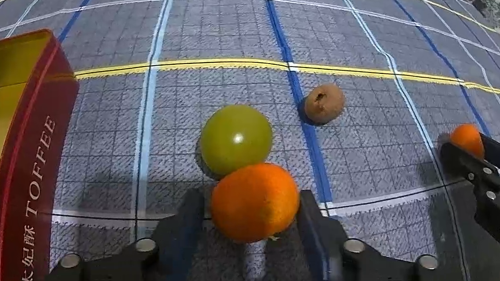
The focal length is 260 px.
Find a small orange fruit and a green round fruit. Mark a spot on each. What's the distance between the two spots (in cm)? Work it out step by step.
Small orange fruit: pixel (255, 203), depth: about 9.6 cm
Green round fruit: pixel (237, 136), depth: about 11.8 cm
Gap across the image: about 2.6 cm
Depth gap = 11.8 - 9.6 = 2.2 cm
Total distance = sqrt(gap across the image^2 + depth gap^2) = sqrt(2.6^2 + 2.2^2) = 3.4 cm
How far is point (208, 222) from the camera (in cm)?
12.6
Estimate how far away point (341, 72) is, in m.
0.200
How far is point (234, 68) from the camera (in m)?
0.187
